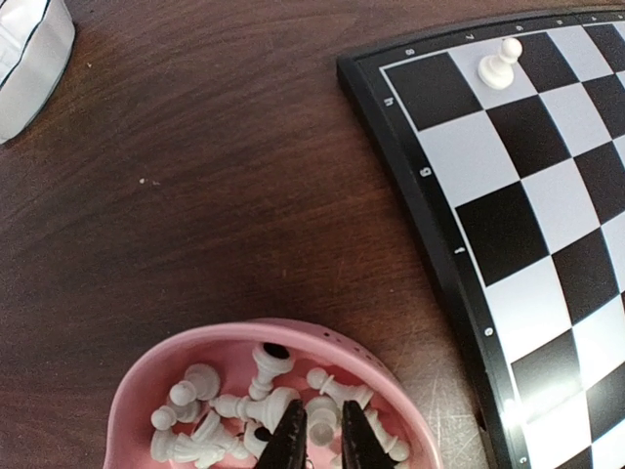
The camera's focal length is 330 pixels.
Quick one: depth of the point at (x=79, y=372) in m? Just the number.
Answer: 0.141
What's the depth of the point at (x=233, y=379) in this frame in m? Just the number.
Answer: 0.120
Based on this photo, what's the distance between the point at (x=57, y=180) and the point at (x=196, y=167) in m? Just the number.
Answer: 0.105
